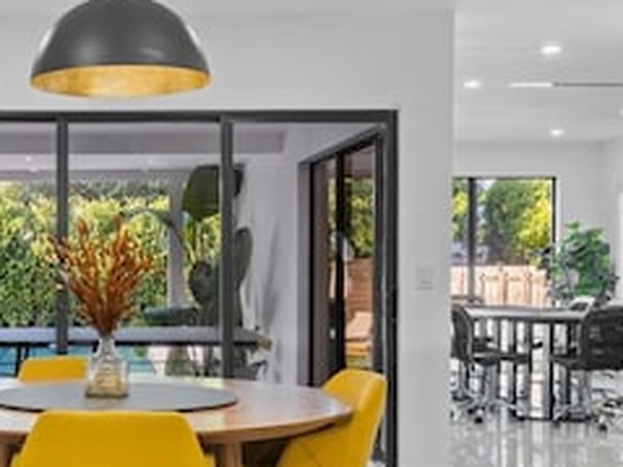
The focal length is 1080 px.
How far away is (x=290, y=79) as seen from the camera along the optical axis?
5.81 m

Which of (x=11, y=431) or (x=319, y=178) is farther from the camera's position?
(x=319, y=178)

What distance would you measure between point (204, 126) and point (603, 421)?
409 cm

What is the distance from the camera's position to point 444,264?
5874mm

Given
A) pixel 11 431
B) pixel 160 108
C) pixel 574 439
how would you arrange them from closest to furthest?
pixel 11 431 < pixel 160 108 < pixel 574 439

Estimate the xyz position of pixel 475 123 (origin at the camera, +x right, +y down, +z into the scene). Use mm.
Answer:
(1504, -1029, 10716)

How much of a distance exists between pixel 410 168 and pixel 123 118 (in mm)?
1534

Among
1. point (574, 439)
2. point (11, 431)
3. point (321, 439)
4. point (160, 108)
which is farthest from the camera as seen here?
point (574, 439)

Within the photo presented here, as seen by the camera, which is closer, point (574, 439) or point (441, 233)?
point (441, 233)

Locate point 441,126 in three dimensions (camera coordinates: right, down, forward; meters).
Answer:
(0.66, -0.56, 5.91)

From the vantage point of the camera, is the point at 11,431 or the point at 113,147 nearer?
the point at 11,431

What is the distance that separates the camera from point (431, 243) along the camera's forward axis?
231 inches

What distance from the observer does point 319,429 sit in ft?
11.2

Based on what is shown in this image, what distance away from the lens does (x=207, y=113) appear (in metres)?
5.75

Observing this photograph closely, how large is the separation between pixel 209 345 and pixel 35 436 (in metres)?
3.29

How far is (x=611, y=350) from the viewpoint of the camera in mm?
8208

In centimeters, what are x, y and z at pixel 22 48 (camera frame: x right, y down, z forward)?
(-151, -97, 551)

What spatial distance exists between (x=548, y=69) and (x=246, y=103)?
2.89 m

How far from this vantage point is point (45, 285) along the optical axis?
579cm

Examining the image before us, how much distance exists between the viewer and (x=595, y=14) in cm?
617

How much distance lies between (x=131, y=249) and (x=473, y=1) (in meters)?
2.88

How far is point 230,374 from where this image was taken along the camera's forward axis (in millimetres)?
6003

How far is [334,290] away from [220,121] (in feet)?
4.16
